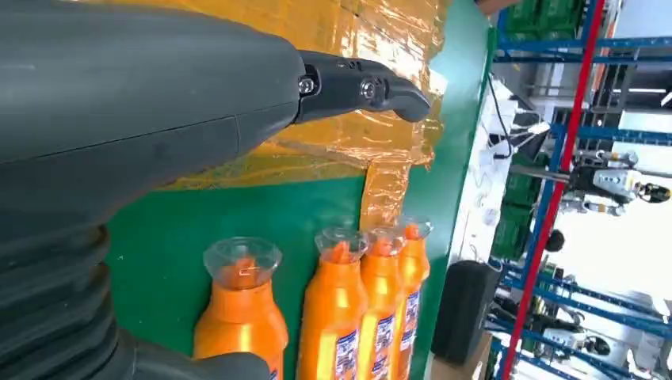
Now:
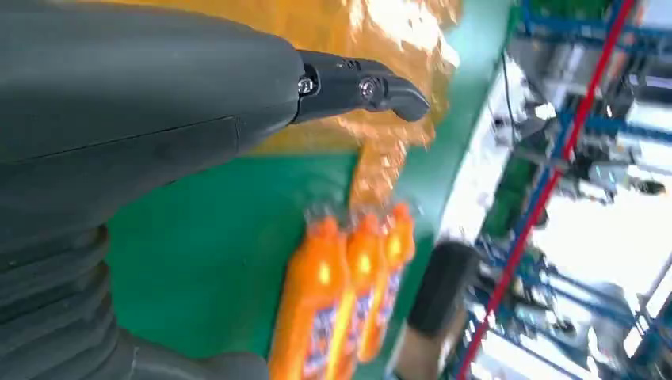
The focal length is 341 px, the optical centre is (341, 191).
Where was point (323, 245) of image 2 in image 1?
[339, 269]
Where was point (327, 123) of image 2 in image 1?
[330, 149]
